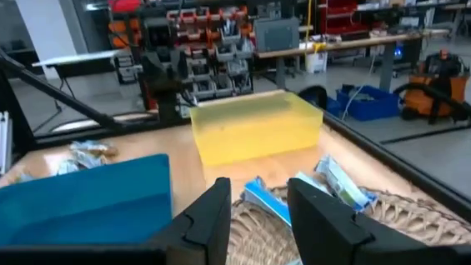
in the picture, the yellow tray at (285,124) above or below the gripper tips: above
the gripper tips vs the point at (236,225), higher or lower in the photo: higher
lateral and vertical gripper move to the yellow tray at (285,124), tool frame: right by 84mm and down by 88mm
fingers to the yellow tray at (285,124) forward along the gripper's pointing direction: 387mm
